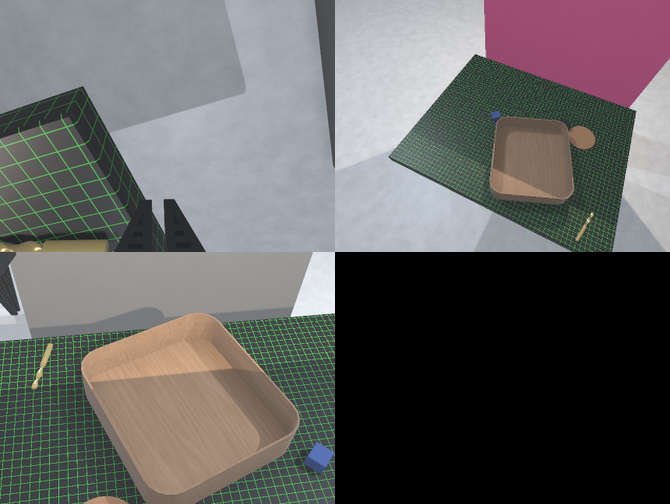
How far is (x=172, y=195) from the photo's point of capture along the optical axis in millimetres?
1083

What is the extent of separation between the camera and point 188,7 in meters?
0.73

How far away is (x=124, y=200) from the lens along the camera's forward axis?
0.19 meters

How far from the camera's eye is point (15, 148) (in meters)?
0.17

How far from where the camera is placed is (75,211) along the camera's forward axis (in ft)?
0.65

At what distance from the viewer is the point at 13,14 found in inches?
28.90

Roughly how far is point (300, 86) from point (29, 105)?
2.596 ft

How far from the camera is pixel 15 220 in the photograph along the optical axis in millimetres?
203

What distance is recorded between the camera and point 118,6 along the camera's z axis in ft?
2.38

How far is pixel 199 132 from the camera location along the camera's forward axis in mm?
932

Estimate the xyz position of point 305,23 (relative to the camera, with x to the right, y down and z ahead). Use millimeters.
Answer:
(320, -240, 750)

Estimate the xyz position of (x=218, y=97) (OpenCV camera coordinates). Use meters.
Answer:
(0.137, -0.077, 0.865)

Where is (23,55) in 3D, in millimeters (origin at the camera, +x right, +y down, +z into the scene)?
(-371, -182, 794)
